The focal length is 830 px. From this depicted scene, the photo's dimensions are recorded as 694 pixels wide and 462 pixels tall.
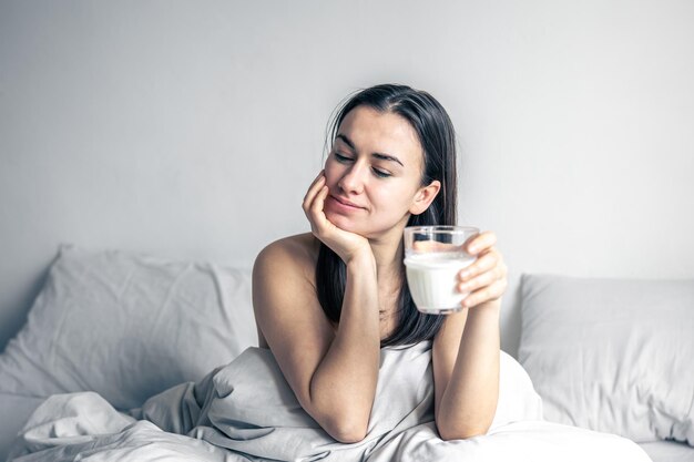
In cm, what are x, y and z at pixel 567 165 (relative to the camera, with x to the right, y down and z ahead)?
(68, -20, 254)

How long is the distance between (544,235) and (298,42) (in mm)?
1010

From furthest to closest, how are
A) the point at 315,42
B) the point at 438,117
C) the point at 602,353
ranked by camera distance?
the point at 315,42 > the point at 602,353 > the point at 438,117

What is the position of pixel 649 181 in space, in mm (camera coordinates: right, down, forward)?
(910, -150, 2486)

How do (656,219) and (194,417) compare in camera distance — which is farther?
(656,219)

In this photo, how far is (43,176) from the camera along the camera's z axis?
300 centimetres

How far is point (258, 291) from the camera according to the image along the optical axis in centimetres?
185

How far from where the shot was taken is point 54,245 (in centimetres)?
303

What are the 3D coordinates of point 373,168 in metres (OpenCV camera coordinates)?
(0.05, -0.13, 1.72)

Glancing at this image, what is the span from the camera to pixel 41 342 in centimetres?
272

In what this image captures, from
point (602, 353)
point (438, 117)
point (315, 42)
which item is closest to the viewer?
point (438, 117)

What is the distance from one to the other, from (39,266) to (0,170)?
0.38 meters

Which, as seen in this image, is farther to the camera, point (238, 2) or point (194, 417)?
point (238, 2)

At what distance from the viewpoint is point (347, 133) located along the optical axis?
172 centimetres

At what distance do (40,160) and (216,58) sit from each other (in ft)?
2.55

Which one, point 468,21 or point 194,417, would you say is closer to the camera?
point 194,417

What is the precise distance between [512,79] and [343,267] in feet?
3.27

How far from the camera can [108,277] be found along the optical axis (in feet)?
9.12

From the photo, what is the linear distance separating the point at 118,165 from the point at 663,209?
71.7 inches

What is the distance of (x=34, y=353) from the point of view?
271 centimetres

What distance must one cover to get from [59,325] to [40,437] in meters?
0.87

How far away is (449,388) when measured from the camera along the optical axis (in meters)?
1.64

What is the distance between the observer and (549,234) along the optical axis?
8.44ft
